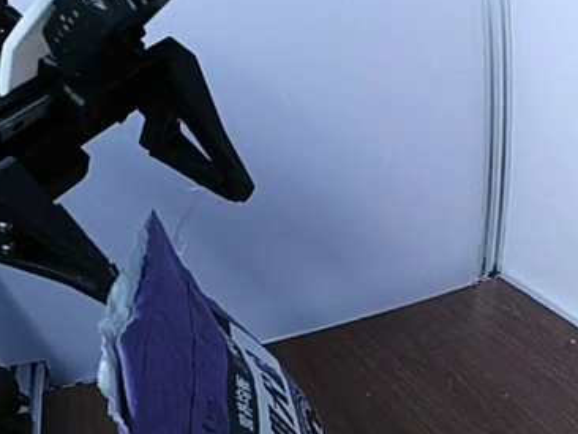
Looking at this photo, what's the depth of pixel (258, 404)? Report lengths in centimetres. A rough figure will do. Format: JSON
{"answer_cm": 23}
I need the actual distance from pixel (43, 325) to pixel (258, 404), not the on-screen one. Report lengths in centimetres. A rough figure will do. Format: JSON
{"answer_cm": 52}
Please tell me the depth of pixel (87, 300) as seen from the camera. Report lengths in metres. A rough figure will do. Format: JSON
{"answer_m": 0.66}
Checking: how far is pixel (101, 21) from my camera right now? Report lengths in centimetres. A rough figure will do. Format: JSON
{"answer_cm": 17}
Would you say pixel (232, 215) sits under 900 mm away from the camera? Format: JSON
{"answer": true}
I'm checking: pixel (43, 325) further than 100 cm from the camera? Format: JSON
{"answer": false}
